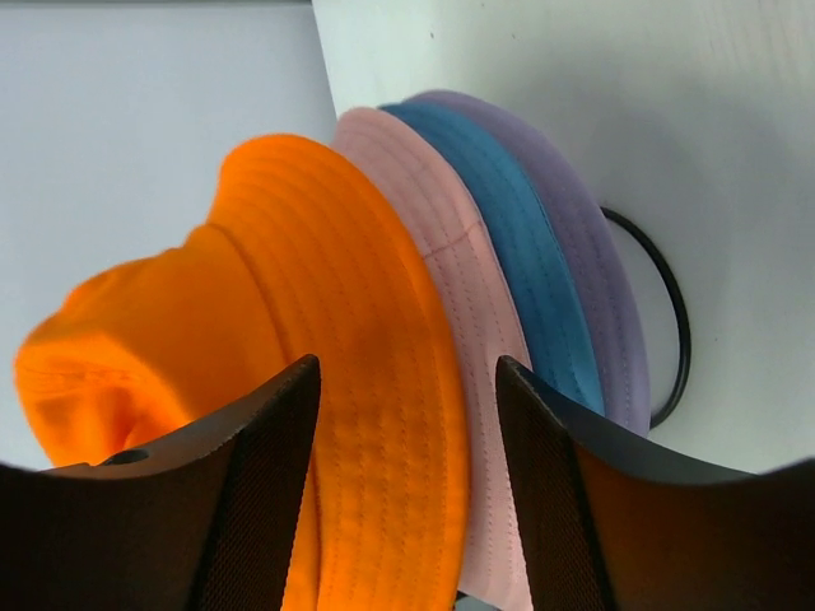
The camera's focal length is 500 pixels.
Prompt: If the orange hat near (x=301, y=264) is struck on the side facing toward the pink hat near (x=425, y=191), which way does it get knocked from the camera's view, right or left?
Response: left

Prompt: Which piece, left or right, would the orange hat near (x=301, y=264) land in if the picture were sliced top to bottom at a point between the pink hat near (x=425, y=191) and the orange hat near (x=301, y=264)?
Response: left

